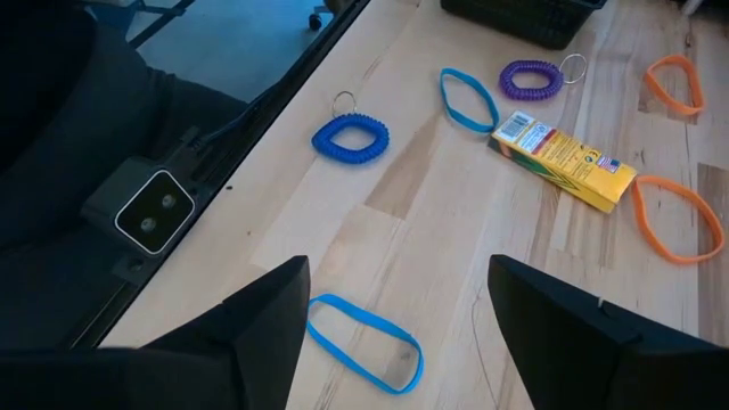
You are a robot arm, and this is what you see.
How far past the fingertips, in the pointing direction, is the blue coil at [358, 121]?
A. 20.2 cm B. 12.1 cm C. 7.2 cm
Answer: A
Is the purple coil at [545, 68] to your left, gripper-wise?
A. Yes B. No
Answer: B
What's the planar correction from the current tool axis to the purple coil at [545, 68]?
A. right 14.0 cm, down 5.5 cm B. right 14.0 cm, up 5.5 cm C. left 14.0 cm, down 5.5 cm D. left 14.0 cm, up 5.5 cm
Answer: B
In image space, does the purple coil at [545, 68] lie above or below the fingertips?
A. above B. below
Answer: A
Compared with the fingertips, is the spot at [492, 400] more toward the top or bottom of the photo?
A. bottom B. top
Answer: A
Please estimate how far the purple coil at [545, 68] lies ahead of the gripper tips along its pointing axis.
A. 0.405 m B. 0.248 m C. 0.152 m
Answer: B
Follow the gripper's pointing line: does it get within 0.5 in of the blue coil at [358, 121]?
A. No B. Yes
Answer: A
